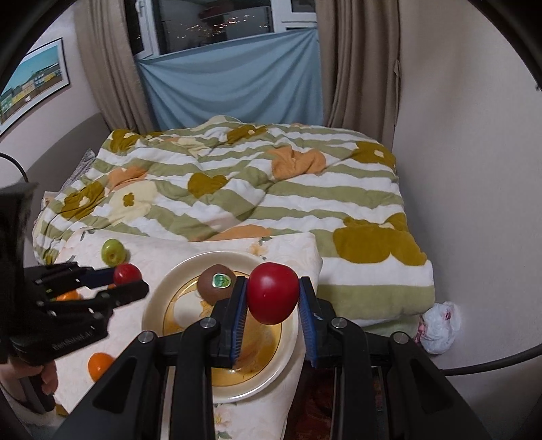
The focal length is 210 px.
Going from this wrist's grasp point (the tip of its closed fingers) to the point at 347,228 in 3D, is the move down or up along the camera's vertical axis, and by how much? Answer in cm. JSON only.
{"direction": "up", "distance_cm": 4.3}

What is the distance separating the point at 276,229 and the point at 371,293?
283mm

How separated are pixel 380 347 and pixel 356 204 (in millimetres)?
616

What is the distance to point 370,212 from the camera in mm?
592

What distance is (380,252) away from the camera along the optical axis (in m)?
0.39

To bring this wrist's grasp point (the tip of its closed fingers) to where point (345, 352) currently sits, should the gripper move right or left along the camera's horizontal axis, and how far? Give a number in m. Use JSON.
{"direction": "right", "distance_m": 0.023}

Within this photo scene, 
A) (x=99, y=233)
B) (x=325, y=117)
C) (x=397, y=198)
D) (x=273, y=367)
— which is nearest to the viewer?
(x=273, y=367)

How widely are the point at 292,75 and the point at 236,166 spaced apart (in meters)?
0.81

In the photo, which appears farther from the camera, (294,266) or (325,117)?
(325,117)

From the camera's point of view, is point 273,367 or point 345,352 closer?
point 345,352

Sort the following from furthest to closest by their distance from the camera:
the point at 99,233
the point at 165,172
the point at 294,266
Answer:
the point at 165,172
the point at 99,233
the point at 294,266

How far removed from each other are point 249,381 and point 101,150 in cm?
140.1

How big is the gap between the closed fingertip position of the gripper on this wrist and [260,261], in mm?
137

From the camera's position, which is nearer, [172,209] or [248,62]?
[172,209]

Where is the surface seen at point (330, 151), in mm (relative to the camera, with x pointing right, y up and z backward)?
(247, 334, -794)

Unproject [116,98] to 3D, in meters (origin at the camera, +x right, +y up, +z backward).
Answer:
(-1.147, 0.988, -0.971)

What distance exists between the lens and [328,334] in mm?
71

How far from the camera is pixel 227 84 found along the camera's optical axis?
113.1 cm

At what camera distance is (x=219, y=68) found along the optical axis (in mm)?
1036

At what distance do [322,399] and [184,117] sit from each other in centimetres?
187.8

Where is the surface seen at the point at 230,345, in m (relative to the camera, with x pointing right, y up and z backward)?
(-0.014, -0.041, -0.066)

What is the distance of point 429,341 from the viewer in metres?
0.40

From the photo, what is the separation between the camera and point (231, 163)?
2.769 ft

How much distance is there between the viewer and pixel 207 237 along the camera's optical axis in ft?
1.86

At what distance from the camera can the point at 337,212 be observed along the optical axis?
58.7cm

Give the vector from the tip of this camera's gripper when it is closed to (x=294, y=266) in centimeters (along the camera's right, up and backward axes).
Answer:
(3.2, -1.2, -15.9)

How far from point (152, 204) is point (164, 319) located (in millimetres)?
622
